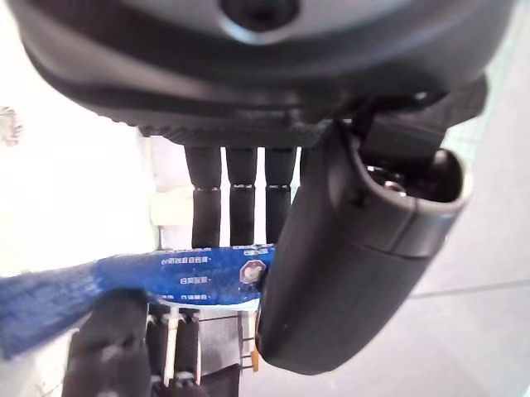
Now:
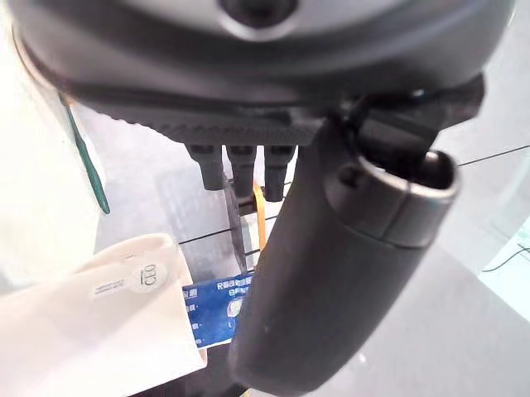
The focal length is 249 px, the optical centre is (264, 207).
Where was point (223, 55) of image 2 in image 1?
on the gripper
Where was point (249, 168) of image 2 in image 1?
on the gripper
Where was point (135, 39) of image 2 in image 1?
on the gripper
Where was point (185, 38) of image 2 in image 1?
on the gripper
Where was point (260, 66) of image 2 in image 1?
on the gripper
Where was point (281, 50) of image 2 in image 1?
on the gripper
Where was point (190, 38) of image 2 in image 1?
on the gripper
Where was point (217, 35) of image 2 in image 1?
on the gripper
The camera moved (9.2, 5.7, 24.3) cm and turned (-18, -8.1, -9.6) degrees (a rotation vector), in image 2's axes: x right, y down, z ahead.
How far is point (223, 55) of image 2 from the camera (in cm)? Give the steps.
Match in image 1: it moves with the camera, so can't triangulate
Estimated depth ≈ 4.3 cm
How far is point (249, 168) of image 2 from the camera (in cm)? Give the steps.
Match in image 1: it moves with the camera, so can't triangulate
Estimated depth ≈ 14.3 cm
